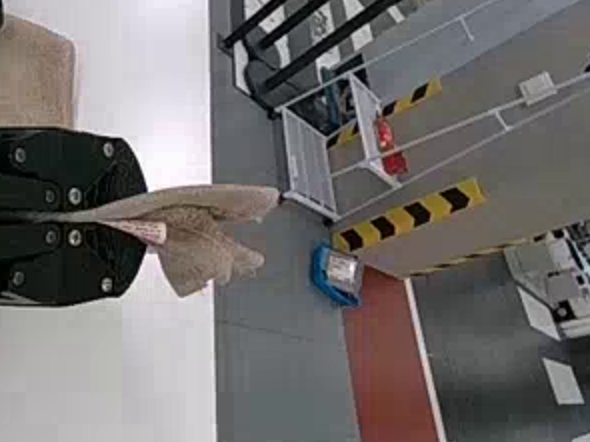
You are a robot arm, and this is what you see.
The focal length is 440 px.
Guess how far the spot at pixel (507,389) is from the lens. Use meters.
3.928 meters

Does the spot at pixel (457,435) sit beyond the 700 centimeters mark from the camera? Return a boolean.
false

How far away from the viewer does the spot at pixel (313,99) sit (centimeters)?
270.3 centimeters

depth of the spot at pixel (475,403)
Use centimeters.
321.7 centimeters

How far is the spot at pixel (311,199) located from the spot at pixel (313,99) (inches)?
31.9 inches

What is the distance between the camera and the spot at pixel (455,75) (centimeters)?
215.7 centimeters

